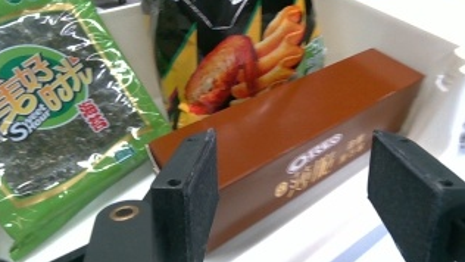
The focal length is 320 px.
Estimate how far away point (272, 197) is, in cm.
18.4
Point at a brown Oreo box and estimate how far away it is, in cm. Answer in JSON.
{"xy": [293, 133], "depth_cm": 17.4}
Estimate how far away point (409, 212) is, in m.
0.080
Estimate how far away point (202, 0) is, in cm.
17.4
